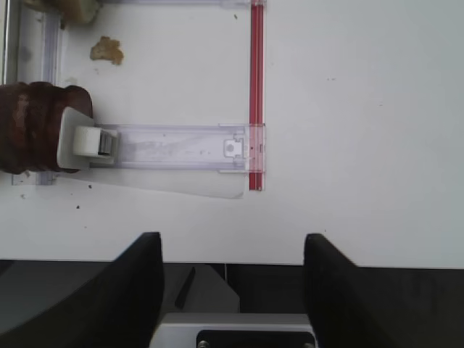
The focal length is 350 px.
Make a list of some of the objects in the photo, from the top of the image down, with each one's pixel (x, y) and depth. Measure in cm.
brown crumb: [106, 48], 28.3 cm
red strip: [256, 101], 27.9 cm
brown ribbed object: [30, 114], 22.2 cm

